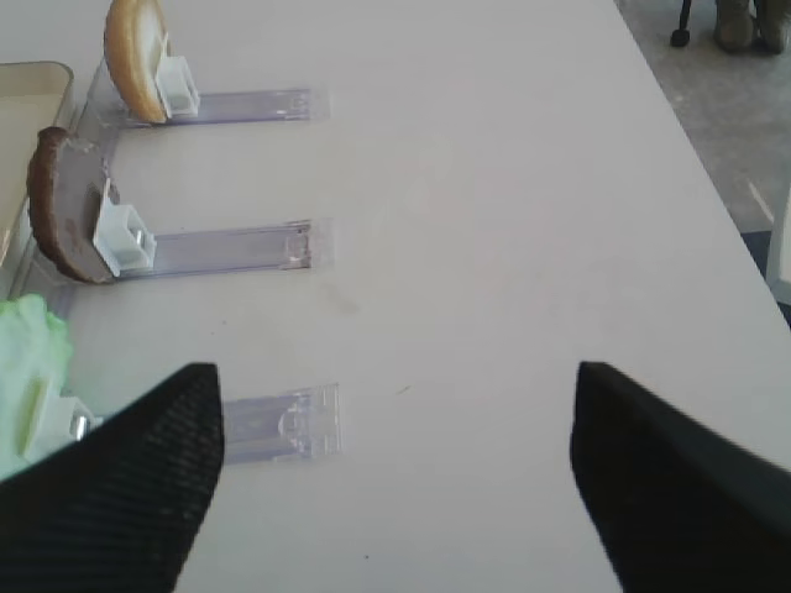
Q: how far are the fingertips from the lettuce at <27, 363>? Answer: 9.3 inches.
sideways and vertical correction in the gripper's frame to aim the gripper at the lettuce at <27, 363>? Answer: Left 6.7 inches, down 2.9 inches.
